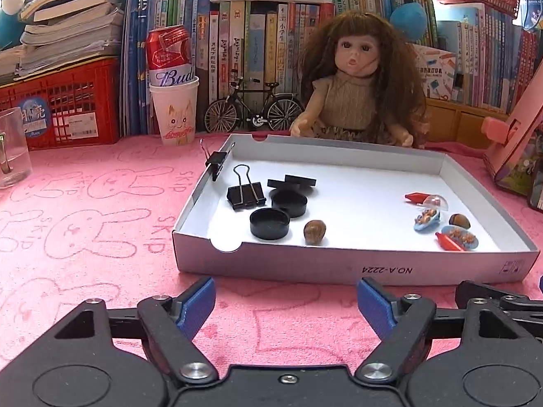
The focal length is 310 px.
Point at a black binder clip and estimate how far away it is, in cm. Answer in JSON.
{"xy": [243, 196], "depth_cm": 29.2}
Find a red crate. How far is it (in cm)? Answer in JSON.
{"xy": [85, 88], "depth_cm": 40.6}
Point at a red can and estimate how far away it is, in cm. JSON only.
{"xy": [168, 45], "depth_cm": 36.1}
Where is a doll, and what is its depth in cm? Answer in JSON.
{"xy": [360, 84], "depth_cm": 41.5}
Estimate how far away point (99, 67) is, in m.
0.388
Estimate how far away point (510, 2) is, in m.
0.431
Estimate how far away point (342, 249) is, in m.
0.195
